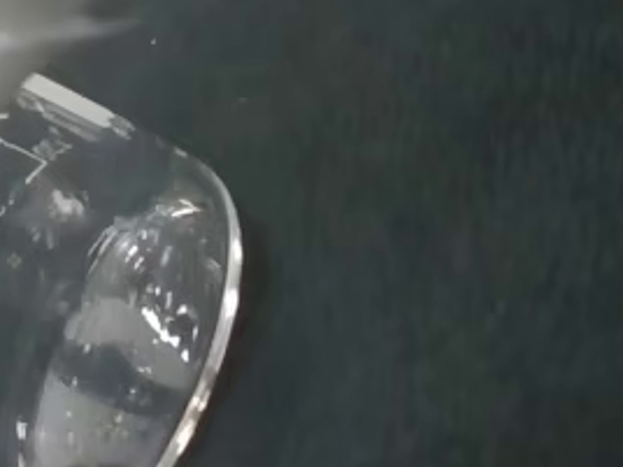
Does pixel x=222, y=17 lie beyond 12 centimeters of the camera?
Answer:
Yes.
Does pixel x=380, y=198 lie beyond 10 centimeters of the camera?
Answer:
Yes.
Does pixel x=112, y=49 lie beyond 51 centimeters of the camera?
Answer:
No.
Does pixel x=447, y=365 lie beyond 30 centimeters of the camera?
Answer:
No.
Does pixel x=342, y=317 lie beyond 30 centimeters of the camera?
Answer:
No.
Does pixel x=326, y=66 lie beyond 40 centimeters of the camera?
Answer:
No.
